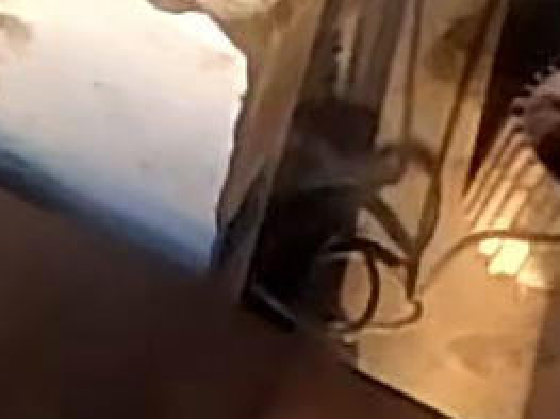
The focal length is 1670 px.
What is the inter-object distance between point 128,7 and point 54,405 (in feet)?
0.459

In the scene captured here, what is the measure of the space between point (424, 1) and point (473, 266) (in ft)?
0.816

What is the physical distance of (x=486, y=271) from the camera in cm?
136.3

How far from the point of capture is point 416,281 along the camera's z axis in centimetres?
131.5

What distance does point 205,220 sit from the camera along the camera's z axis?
2.024ft

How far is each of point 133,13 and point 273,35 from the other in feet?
0.154

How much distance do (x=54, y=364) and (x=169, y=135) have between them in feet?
0.298

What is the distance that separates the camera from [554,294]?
1.370 m

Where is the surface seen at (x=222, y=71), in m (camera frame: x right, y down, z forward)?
(-0.019, -0.045, 0.547)

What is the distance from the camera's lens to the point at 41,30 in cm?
57.5

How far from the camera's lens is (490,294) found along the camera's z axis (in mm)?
1368

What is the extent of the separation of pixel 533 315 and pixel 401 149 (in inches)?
6.85

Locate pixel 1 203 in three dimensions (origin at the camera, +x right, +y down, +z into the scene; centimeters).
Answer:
(-10.4, -0.3, 61.7)

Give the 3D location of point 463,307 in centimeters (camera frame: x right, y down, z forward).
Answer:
(14.7, 8.0, 136.5)

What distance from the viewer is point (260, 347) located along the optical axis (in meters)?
0.601

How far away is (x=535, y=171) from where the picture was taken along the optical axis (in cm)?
127.1

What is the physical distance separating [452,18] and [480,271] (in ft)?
0.805

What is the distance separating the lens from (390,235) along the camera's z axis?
1.371 meters
